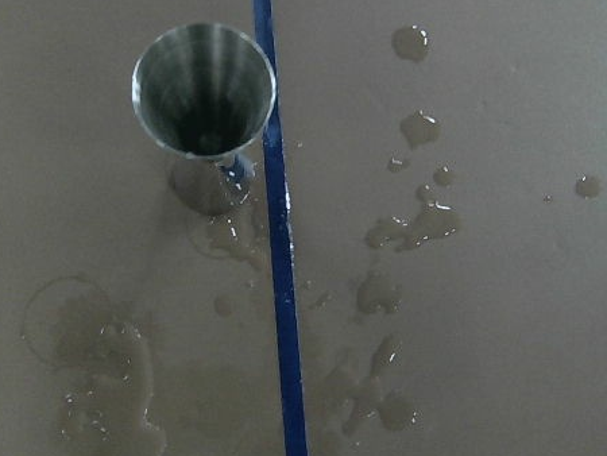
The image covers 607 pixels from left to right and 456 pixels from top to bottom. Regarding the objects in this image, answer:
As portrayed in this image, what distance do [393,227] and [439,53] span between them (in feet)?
0.341

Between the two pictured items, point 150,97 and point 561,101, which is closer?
point 150,97

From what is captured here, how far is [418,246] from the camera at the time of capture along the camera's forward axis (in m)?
0.329

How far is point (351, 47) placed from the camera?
343mm

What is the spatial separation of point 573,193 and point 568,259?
0.037 m

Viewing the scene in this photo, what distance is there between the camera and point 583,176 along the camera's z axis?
346 mm

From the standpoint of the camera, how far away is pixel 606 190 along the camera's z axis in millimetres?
346

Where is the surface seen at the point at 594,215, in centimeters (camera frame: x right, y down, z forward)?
(15.9, -0.7, 34.3)

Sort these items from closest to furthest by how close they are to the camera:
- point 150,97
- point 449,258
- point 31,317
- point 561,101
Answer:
point 150,97 → point 31,317 → point 449,258 → point 561,101

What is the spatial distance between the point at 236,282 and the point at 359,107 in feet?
0.377

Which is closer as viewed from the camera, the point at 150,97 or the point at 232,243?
the point at 150,97

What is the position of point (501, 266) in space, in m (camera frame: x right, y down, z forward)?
(0.104, 0.020, 0.332)

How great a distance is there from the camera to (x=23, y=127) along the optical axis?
31.6 centimetres

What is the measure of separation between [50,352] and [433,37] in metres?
0.260

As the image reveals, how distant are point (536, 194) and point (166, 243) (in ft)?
0.652

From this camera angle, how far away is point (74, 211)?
31.2 cm

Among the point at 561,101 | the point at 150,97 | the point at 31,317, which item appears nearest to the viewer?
the point at 150,97

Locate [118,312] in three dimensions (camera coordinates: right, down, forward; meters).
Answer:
(-0.090, 0.041, 0.306)

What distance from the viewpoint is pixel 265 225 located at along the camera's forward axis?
0.321 m

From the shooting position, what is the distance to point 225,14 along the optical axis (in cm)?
33.8

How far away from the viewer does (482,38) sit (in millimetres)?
354

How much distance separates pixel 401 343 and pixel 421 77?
0.476ft

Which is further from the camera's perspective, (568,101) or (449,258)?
(568,101)
